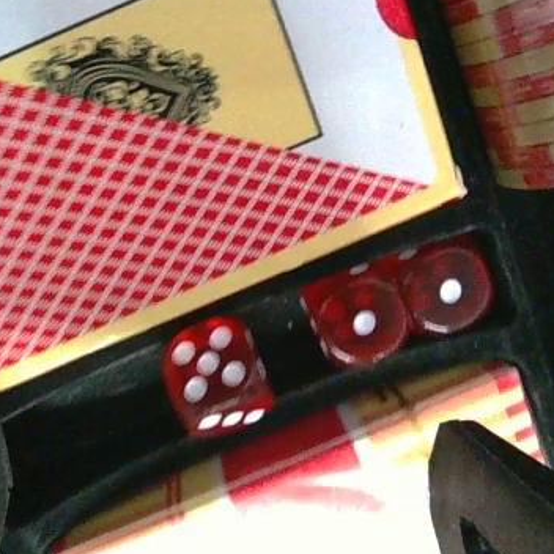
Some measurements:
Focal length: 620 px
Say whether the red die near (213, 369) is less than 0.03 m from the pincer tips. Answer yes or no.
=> yes
